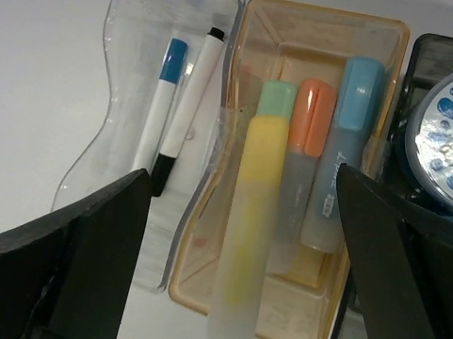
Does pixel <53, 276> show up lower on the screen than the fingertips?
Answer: Yes.
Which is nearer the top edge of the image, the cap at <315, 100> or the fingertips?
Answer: The cap at <315, 100>.
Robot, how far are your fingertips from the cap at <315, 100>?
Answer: 3.2 inches.
